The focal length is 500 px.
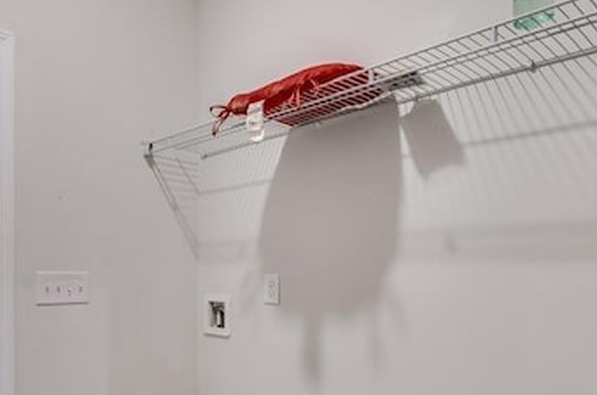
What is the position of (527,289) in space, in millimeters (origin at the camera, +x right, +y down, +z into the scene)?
(547, 238, 1363)

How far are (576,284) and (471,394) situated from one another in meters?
0.38

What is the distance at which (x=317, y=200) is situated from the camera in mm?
1791

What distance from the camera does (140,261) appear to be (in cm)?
194

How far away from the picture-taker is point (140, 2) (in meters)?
2.09

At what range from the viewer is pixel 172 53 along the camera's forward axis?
2.19 metres

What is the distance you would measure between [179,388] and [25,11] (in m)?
1.58

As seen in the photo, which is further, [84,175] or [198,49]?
[198,49]

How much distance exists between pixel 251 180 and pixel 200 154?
312 mm

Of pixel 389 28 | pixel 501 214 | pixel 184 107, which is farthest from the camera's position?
pixel 184 107

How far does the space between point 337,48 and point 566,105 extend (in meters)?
0.73

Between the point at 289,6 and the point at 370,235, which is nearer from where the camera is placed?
the point at 370,235

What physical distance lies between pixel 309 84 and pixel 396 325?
2.49ft

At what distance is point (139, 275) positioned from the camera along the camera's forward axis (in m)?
1.93

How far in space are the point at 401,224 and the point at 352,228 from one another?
0.55ft

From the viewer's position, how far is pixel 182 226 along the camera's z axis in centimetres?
212

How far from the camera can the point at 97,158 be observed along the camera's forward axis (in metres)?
1.84

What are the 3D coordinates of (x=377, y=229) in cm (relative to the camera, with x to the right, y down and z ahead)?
(23, 11, 164)

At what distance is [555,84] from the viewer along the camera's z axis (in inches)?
54.2

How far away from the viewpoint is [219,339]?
2037mm

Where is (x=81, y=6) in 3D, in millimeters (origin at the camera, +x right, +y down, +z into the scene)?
(-826, -722, 1870)

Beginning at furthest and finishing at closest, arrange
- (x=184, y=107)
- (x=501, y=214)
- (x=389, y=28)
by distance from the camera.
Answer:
(x=184, y=107) → (x=389, y=28) → (x=501, y=214)

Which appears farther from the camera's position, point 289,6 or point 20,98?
point 289,6
